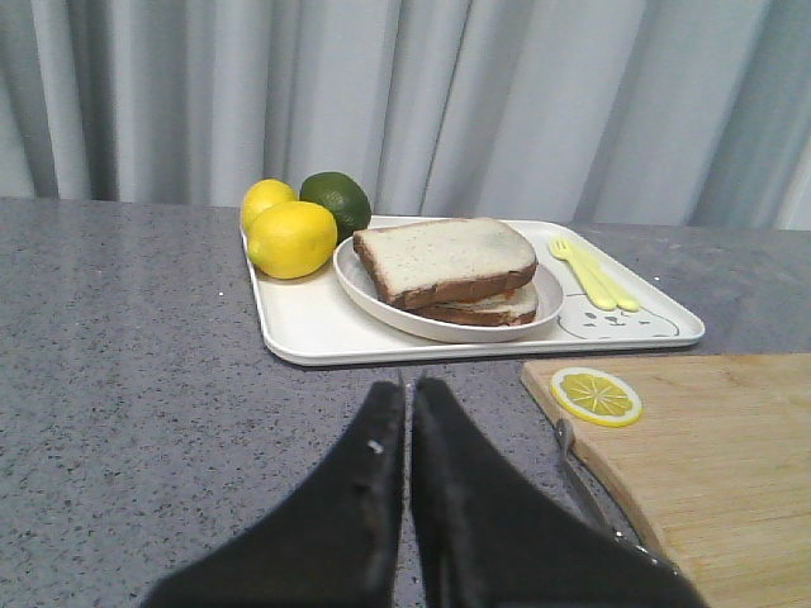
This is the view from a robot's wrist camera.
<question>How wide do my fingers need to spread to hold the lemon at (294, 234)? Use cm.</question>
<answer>Best guess: 7.4 cm.</answer>
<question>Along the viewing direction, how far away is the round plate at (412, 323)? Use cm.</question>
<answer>44.6 cm, roughly.</answer>
